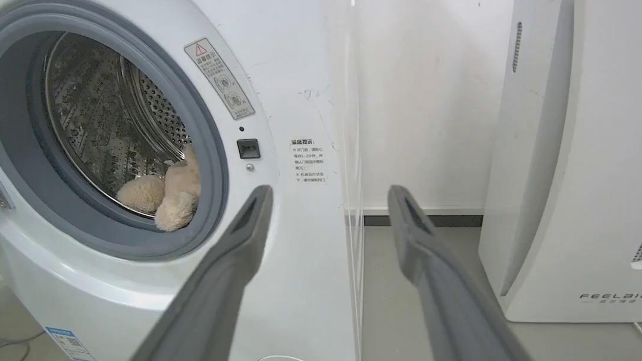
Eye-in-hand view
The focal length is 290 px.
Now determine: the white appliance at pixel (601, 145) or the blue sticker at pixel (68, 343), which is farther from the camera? The blue sticker is more distant.
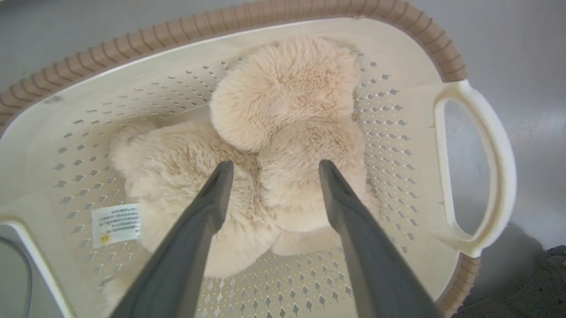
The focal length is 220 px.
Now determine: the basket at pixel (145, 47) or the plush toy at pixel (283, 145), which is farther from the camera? The plush toy is more distant.
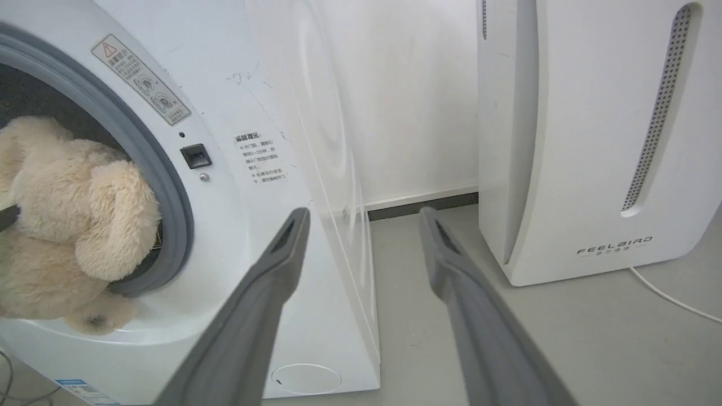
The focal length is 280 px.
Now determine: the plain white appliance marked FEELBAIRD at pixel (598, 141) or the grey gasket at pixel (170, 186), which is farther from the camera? The plain white appliance marked FEELBAIRD is more distant.
